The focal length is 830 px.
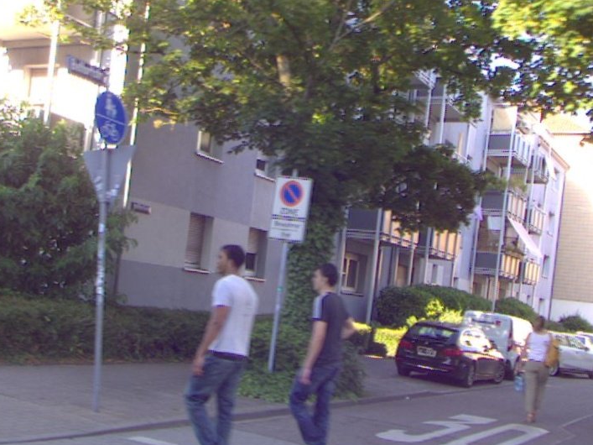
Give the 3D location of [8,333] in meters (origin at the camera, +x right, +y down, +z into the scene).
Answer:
(-4.22, 1.56, 11.87)

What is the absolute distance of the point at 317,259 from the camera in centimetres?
1392

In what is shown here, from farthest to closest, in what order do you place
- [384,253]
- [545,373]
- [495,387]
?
[384,253], [495,387], [545,373]

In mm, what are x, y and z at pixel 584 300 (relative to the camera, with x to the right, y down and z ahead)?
(20332, 5360, 59378)

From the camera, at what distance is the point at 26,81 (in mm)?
19585

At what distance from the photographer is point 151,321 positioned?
1523cm

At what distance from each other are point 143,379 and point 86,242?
3.53 metres

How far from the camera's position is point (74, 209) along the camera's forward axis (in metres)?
14.3

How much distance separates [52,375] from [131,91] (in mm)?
4610

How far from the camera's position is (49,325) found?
12.7 meters

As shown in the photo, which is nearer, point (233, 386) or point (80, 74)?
point (233, 386)

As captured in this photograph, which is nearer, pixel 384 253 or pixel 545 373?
pixel 545 373

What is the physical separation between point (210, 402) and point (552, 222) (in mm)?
52745

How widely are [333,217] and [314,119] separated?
1.64m

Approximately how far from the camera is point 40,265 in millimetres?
14917

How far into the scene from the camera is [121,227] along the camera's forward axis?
598 inches

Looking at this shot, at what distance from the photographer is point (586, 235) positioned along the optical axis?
5985cm

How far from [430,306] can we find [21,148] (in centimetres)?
1730

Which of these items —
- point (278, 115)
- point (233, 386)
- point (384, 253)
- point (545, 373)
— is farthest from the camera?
point (384, 253)

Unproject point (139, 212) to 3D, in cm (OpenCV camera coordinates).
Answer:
(-354, -22, 1862)

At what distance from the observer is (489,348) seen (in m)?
21.6

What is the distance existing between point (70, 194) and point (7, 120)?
1.70m

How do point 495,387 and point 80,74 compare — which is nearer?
point 80,74
